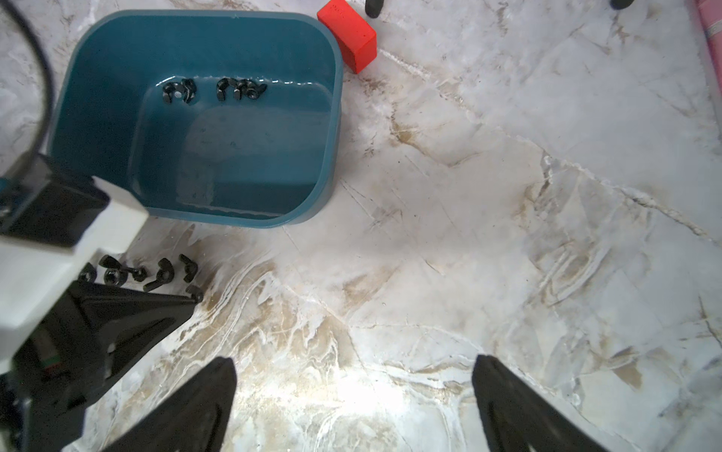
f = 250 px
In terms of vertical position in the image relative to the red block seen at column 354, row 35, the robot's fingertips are further down.
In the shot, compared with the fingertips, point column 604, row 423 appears lower.
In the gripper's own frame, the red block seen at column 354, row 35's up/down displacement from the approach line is 13.0 cm up.
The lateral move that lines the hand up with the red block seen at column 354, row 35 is 0.3 cm to the left.
